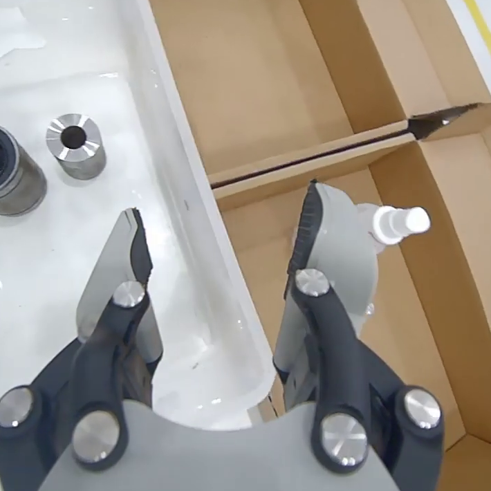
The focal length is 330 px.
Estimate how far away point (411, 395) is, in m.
0.068
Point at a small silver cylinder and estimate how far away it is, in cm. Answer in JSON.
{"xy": [72, 135], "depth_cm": 24.7}
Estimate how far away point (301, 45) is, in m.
0.368
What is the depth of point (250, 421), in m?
0.286
